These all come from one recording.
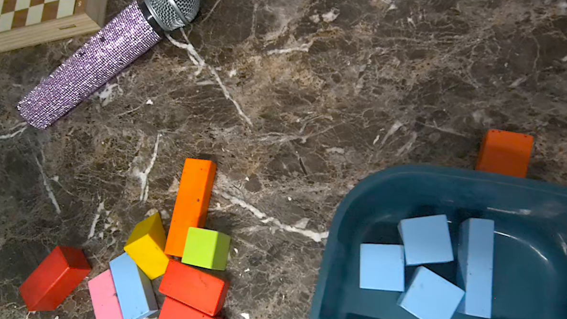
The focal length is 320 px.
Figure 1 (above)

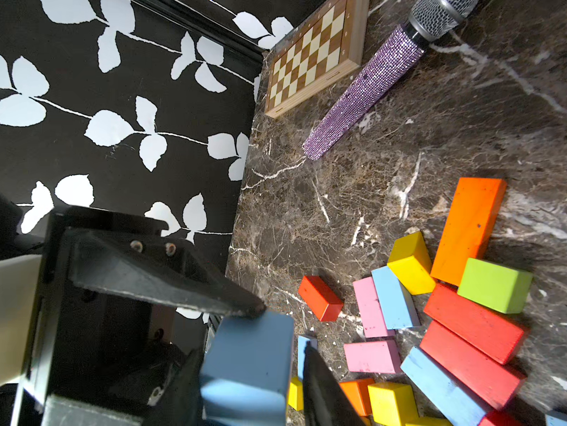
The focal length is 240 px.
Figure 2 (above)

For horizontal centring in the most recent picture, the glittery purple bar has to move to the left.
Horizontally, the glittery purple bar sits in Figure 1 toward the left.
